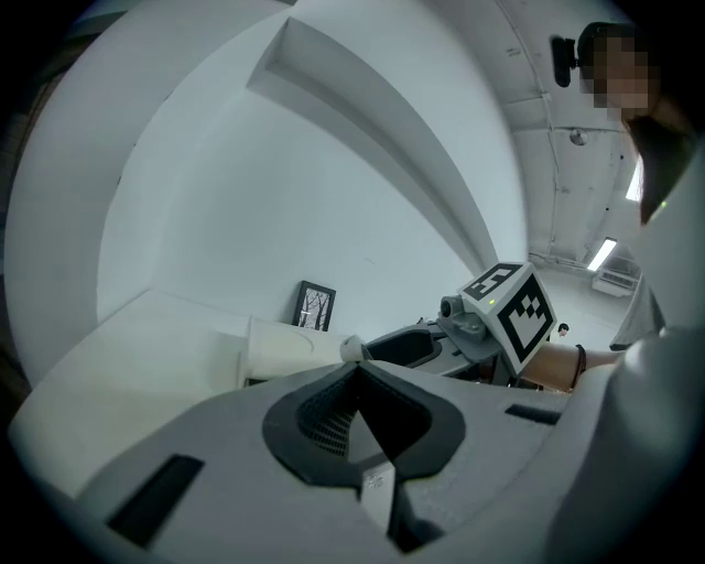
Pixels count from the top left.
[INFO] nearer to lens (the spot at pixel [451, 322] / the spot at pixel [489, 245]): the spot at pixel [451, 322]
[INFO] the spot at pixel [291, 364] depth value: 203 mm
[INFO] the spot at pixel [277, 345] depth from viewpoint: 226 mm
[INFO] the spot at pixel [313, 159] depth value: 397 mm
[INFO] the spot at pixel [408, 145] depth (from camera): 501 mm
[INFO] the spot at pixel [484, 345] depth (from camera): 105 mm
